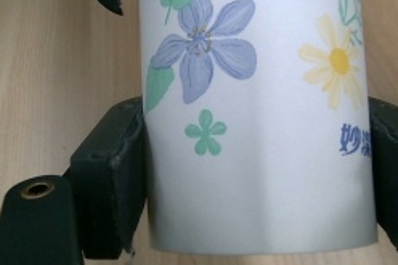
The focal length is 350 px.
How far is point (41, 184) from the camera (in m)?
0.07
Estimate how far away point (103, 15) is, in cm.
26.4
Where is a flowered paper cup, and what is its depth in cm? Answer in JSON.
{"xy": [256, 79], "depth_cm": 7.4}
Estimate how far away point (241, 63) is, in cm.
7.4
